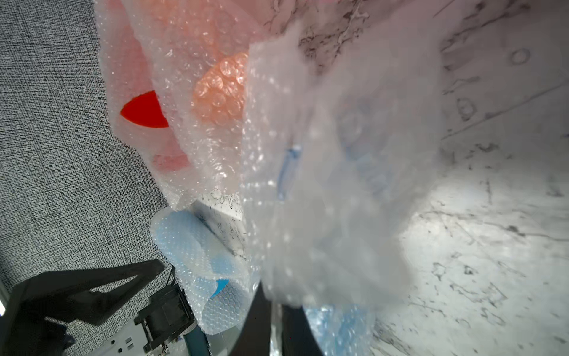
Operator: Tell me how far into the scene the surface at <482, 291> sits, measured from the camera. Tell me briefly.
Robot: I'd say 0.109 meters.
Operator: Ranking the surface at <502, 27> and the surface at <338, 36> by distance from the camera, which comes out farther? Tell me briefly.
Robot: Looks like the surface at <338, 36>.
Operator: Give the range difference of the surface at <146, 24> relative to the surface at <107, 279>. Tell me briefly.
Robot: -0.040 meters, approximately.
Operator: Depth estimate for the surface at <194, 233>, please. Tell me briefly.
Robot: That's 0.358 meters.
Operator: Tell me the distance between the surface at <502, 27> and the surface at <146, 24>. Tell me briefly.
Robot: Estimated: 0.185 meters.
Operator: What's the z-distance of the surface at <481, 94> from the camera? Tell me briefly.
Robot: Depth: 0.090 meters.
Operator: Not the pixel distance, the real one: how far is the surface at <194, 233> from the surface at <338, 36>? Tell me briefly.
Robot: Estimated: 0.349 meters.
